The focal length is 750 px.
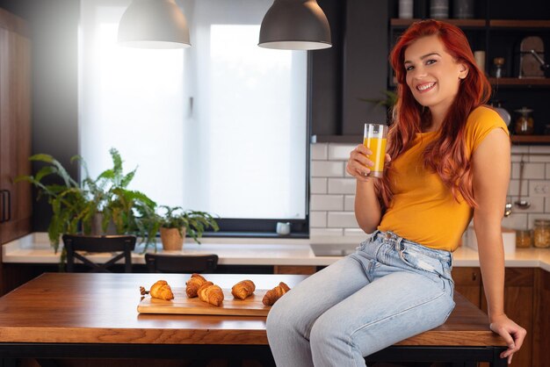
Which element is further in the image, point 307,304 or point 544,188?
point 544,188

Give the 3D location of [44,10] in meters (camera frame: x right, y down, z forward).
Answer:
(-1.54, -1.15, 4.99)

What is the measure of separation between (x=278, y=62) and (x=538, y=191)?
6.37 ft

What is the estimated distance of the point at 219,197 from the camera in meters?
5.18

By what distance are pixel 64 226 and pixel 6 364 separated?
2.32 m

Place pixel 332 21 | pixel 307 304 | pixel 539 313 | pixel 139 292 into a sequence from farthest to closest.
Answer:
1. pixel 332 21
2. pixel 539 313
3. pixel 139 292
4. pixel 307 304

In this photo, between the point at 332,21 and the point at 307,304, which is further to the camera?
the point at 332,21

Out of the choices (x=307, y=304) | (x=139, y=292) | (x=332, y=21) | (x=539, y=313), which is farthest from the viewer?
(x=332, y=21)

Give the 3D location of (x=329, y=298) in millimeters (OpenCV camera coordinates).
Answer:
(159, 338, 2207)

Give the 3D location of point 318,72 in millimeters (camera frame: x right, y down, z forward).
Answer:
(293, -749, 5055)

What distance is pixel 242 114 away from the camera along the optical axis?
16.9 ft

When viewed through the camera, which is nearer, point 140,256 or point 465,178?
point 465,178

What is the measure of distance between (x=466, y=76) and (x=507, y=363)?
2.89 feet

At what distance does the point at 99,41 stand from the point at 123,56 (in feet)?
0.61

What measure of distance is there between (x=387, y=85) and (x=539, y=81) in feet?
3.10

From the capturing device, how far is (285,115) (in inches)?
202

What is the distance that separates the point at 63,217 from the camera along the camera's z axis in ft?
14.8

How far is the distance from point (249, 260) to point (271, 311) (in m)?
2.20

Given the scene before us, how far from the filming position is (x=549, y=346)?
163 inches

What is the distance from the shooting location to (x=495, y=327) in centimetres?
218

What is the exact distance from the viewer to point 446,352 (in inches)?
86.4

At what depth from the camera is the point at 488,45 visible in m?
4.67

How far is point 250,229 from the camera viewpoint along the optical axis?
5.21 meters
